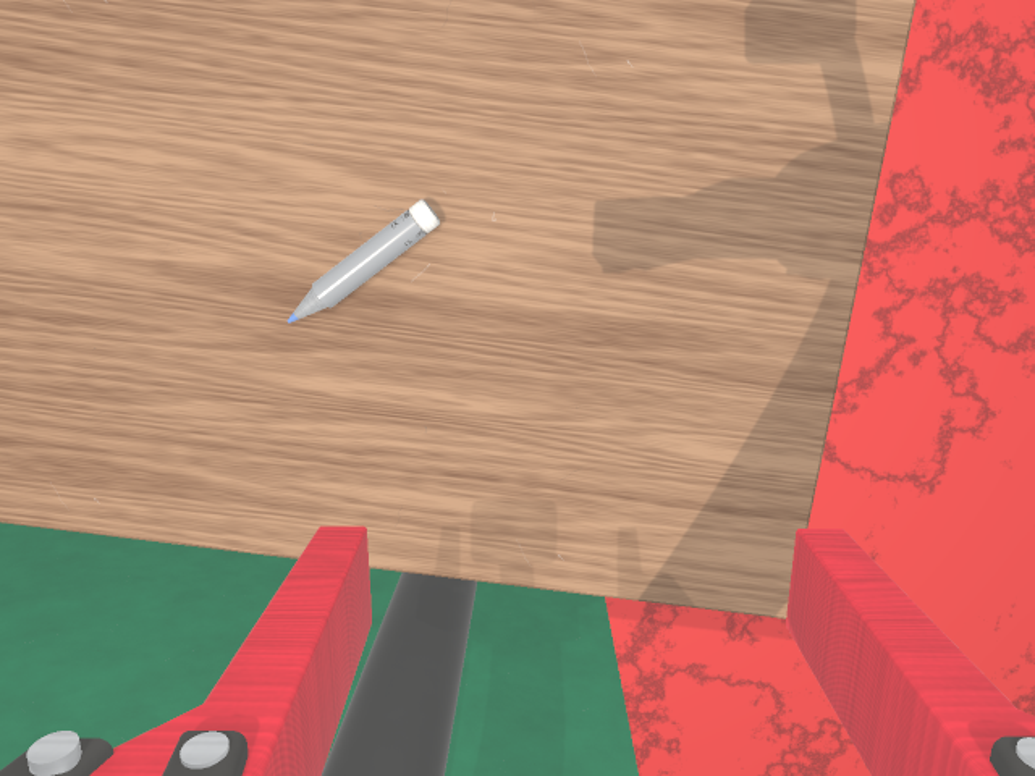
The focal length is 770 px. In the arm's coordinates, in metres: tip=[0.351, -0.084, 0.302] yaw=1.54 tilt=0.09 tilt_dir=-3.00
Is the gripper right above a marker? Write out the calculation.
Marker: at (367, 259)
Spot straight below the gripper: (550, 349)
Gap right in the picture: about -0.089 m
Gap up in the picture: about 0.047 m
Picture right, in the arm's axes = (cos(yaw), sin(yaw)) = (cos(1.54), sin(1.54)) = (0.031, 1.000)
Picture up, in the arm's axes = (-sin(yaw), cos(yaw)) = (-1.000, 0.031)
Move = gap right * picture right + gap up * picture up = -0.089 * (0.031, 1.000) + 0.047 * (-1.000, 0.031) = (-0.050, -0.088) m
Goal = tip + move = (0.351, -0.084) + (-0.050, -0.088) = (0.301, -0.172) m
Length of the move = sqrt((-0.050)^2 + (-0.088)^2) = 0.101 m
Lined up (within 0.02 m)? 0.101 >= 0.02, so no
